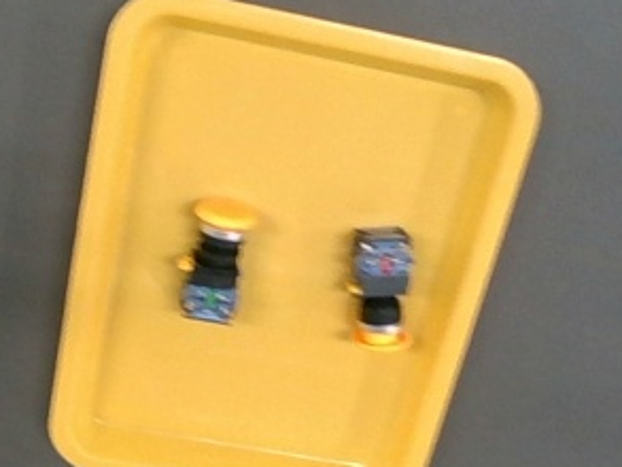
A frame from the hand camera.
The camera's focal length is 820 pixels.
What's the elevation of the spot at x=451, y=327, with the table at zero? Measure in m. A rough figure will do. 0.03 metres.
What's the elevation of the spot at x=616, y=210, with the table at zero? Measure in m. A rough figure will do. 0.00 metres.
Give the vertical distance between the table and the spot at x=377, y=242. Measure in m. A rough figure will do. 0.03 metres.
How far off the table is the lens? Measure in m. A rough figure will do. 0.53 metres.
